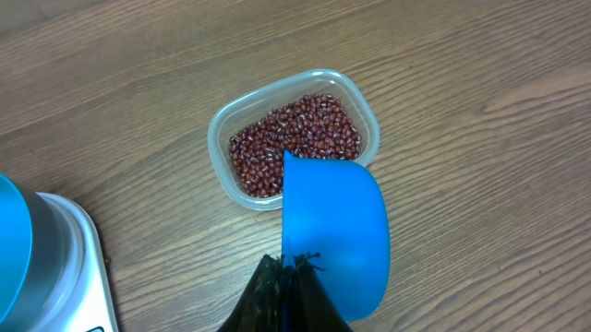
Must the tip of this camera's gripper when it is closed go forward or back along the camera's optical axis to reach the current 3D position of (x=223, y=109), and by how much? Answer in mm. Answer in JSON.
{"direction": "forward", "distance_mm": 199}

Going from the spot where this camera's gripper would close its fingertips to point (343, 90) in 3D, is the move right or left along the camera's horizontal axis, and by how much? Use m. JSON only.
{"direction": "right", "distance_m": 0.054}

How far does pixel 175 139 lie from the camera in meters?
0.363

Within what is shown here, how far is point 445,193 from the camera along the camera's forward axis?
0.343 metres

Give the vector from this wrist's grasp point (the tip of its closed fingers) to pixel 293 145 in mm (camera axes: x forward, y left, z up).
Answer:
(216, -1, 55)

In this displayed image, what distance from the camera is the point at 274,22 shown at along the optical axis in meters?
0.420

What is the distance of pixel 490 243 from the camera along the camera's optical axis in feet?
1.067

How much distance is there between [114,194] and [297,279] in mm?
337

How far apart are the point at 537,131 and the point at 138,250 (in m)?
0.493

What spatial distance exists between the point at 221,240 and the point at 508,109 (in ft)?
1.271

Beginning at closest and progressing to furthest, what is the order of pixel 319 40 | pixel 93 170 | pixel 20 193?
pixel 20 193
pixel 93 170
pixel 319 40

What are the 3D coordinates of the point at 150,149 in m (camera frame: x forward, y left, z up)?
(0.359, 0.172, 0.017)

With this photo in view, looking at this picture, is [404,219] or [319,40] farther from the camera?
[319,40]

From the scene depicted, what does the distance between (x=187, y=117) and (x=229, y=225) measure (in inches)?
5.74

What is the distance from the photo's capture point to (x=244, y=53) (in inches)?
15.86

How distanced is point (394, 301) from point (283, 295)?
0.923ft

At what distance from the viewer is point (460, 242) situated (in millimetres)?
326

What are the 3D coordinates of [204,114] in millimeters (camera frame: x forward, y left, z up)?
(374, 110, 62)

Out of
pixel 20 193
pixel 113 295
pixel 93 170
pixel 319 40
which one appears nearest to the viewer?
pixel 20 193

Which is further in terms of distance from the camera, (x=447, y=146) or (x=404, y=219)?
(x=447, y=146)

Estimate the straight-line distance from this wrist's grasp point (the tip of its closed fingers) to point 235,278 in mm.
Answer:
242

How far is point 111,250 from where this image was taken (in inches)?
12.68

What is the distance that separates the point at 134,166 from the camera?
35.2cm

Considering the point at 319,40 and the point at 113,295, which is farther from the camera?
the point at 319,40

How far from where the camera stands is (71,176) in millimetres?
348

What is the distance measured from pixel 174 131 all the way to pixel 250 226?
5.94 inches

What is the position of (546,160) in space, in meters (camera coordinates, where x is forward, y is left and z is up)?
(0.356, -0.304, 0.005)
